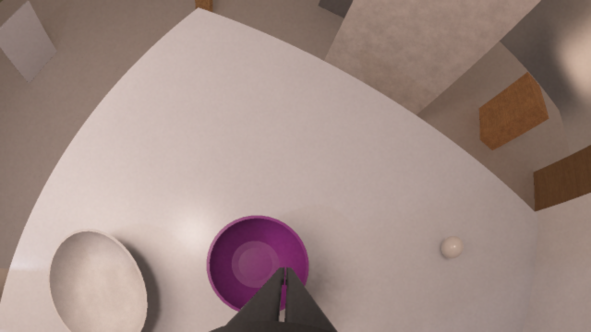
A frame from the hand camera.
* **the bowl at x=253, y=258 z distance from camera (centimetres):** 26.2
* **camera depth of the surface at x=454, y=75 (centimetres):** 94.5
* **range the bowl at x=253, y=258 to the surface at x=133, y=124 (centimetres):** 23.1
